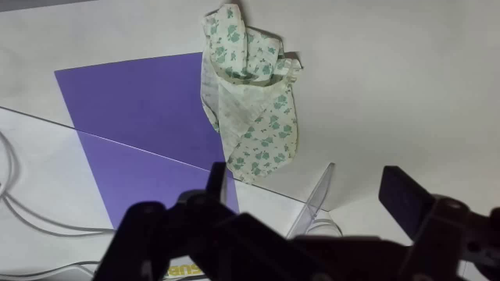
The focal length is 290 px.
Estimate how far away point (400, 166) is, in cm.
58.1
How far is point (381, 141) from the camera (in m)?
0.556
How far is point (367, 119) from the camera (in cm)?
53.5
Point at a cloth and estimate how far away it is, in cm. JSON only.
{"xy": [249, 74], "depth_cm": 47.1}
